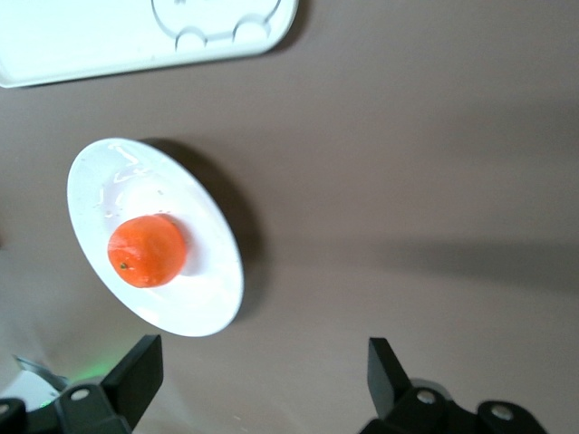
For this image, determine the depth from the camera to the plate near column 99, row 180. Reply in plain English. The depth is 35.4 centimetres.
